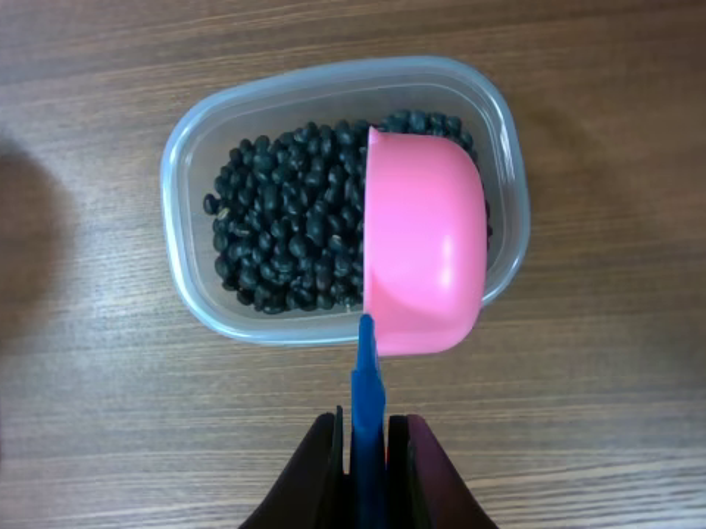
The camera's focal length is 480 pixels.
> Less than 46 centimeters from the camera: is that where pixel column 25, row 326 is?
yes
> Less than 10 centimeters from the camera: is that where pixel column 696, row 307 is?
no
> Less than 47 centimeters from the camera: is that where pixel column 497, row 182 is?
yes
> Less than 16 centimeters from the camera: is that where pixel column 200, row 485 is?
no
